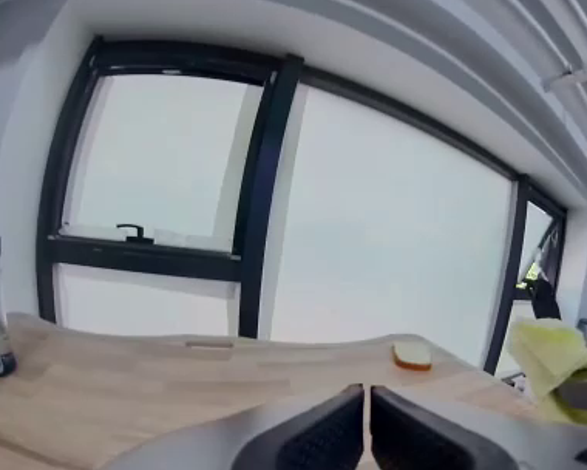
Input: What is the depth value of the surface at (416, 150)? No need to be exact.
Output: about 1.13 m
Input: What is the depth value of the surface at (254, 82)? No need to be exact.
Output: about 0.97 m
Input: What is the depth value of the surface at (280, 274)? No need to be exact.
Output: about 1.02 m
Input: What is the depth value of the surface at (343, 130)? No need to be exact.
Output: about 1.07 m
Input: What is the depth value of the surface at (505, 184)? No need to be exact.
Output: about 1.24 m
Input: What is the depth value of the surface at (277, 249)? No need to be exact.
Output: about 1.02 m
